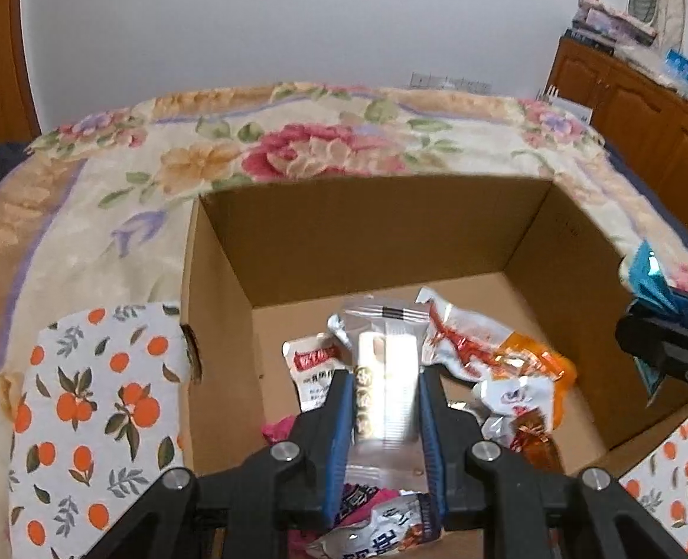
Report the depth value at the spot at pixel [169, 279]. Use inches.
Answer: Somewhere near 14.6 inches.
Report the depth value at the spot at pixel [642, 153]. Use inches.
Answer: Somewhere near 40.6 inches.
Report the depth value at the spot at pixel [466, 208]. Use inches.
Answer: Somewhere near 11.6 inches.
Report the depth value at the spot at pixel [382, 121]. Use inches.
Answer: Somewhere near 26.8 inches.
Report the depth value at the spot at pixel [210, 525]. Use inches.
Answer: Somewhere near 2.5 inches.
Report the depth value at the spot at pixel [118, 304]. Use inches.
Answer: Somewhere near 13.3 inches.
